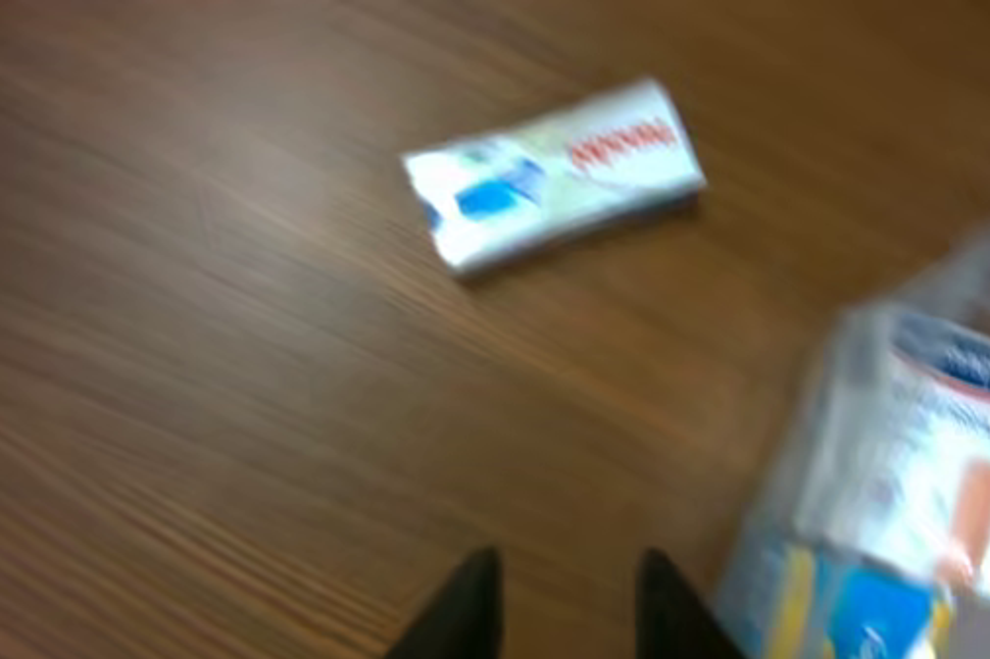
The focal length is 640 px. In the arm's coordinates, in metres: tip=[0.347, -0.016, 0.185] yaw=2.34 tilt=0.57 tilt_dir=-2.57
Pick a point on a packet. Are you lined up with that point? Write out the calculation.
Packet: pixel (518, 187)
Going straight down, the gripper lands at: (514, 473)
Offset right in the image ≈ -0.002 m
Offset up in the image ≈ 0.123 m
Image right, in the arm's axes = (cos(yaw), sin(yaw)) = (cos(2.34), sin(2.34)) = (-0.696, 0.718)
Image up, in the arm's axes = (-sin(yaw), cos(yaw)) = (-0.718, -0.696)
Move = offset right × image right + offset up × image up = -0.002 × (-0.696, 0.718) + 0.123 × (-0.718, -0.696) = (-0.087, -0.087) m
New position = tip + move = (0.347, -0.016) + (-0.087, -0.087) = (0.260, -0.103) m
Length of the move = √((-0.087)² + (-0.087)²) = 0.123 m
Lined up (within 0.02 m)? 0.123 ≥ 0.02, so no
